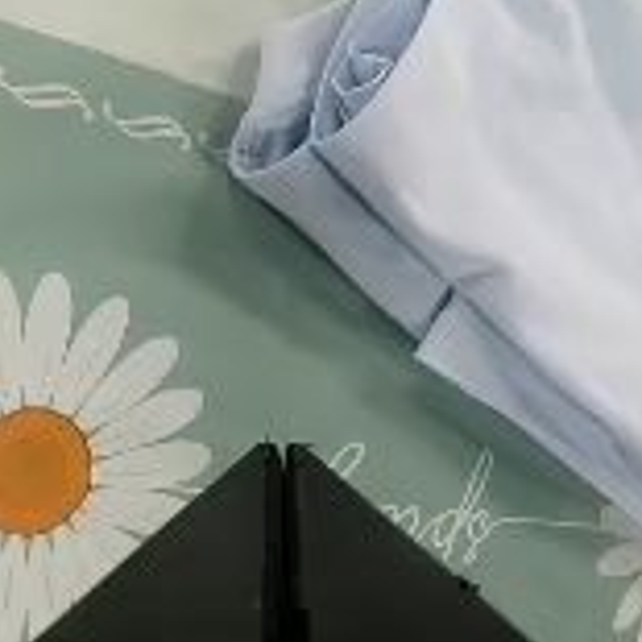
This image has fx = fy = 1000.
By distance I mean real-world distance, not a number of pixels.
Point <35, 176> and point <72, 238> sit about 2.2 cm from each other.
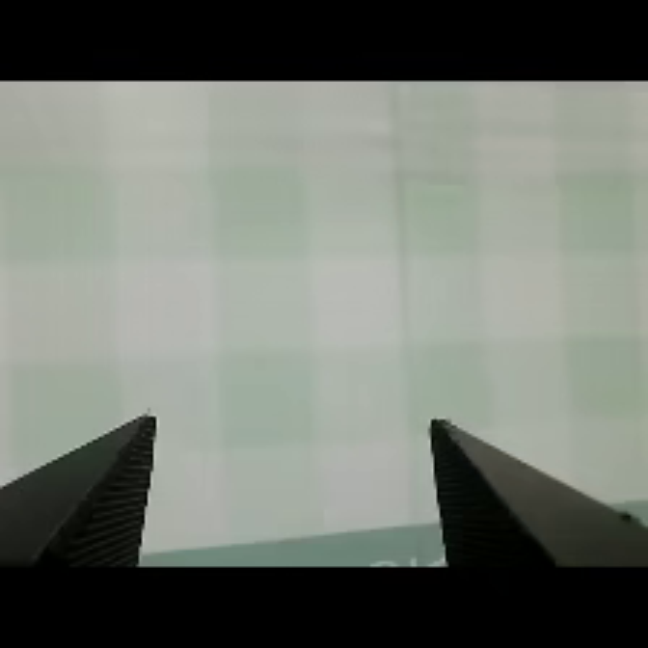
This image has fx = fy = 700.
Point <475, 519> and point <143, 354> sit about 19.8 cm from each other.
